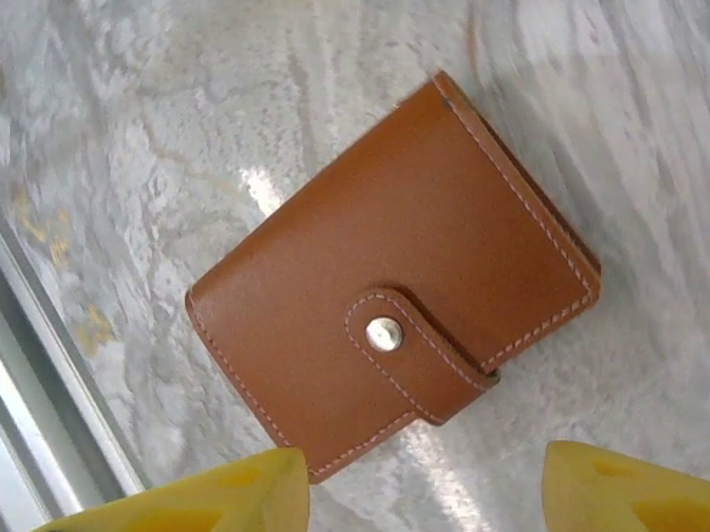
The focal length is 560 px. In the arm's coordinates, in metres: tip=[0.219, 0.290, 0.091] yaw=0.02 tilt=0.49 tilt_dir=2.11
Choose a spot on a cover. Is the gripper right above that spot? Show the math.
Cover: pixel (390, 330)
Going straight down, the gripper lands at: (479, 387)
Gap right in the image ≈ -0.023 m
Gap up in the image ≈ 0.015 m
Image right, in the arm's axes = (cos(yaw), sin(yaw)) = (cos(0.02), sin(0.02)) = (1.000, 0.020)
Image up, in the arm's axes = (-sin(yaw), cos(yaw)) = (-0.020, 1.000)
Move = gap right × image right + gap up × image up = -0.023 × (1.000, 0.020) + 0.015 × (-0.020, 1.000) = (-0.023, 0.015) m
New position = tip + move = (0.219, 0.290) + (-0.023, 0.015) = (0.196, 0.305) m
Distance to move = √((-0.023)² + 0.015²) = 0.027 m
Lined up (within 0.02 m)? 0.027 ≥ 0.02, so no
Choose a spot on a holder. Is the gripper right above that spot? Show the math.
Holder: pixel (2, 389)
Going straight down, the gripper lands at: (479, 387)
Gap right in the image ≈ -0.195 m
Gap up in the image ≈ -0.016 m
Image right, in the arm's axes = (cos(yaw), sin(yaw)) = (cos(0.02), sin(0.02)) = (1.000, 0.020)
Image up, in the arm's axes = (-sin(yaw), cos(yaw)) = (-0.020, 1.000)
Move = gap right × image right + gap up × image up = -0.195 × (1.000, 0.020) + (-0.016) × (-0.020, 1.000) = (-0.195, -0.020) m
New position = tip + move = (0.219, 0.290) + (-0.195, -0.020) = (0.024, 0.270) m
Distance to move = √((-0.195)² + (-0.020)²) = 0.196 m
Lined up (within 0.02 m)? 0.196 ≥ 0.02, so no
